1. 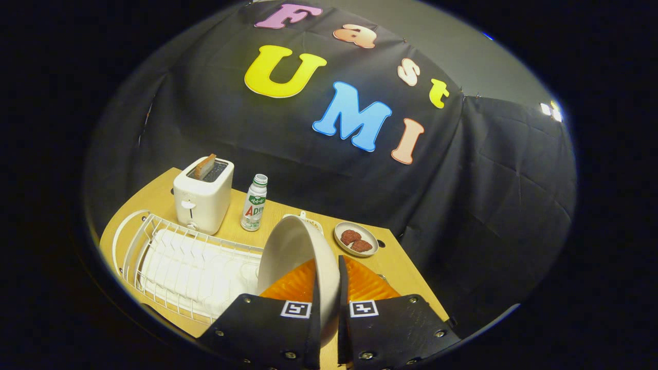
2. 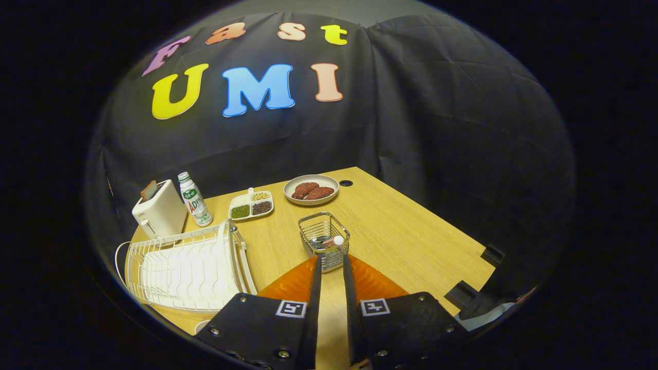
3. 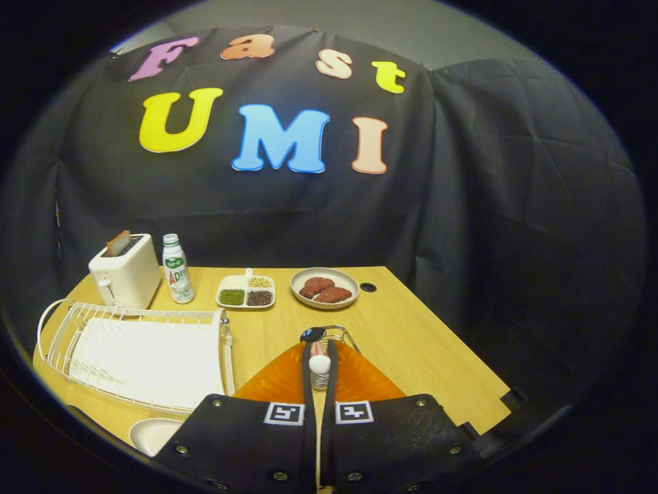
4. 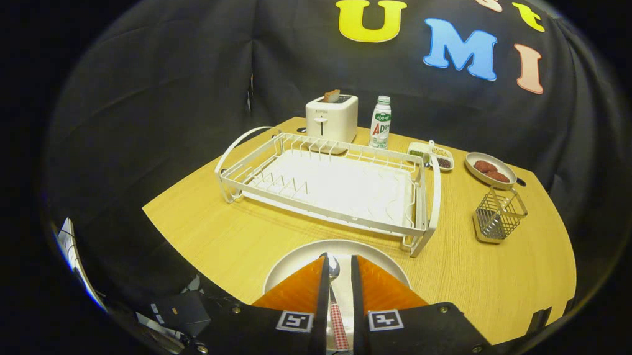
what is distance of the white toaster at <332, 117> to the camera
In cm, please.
51.0 cm
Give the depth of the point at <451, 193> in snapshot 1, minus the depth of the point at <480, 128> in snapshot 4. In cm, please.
19.9 cm
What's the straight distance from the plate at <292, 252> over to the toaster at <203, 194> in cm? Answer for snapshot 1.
24.4 cm
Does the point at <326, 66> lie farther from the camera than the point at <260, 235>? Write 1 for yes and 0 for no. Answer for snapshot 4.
1
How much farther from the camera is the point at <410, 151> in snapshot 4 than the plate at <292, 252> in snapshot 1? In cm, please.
39.2 cm
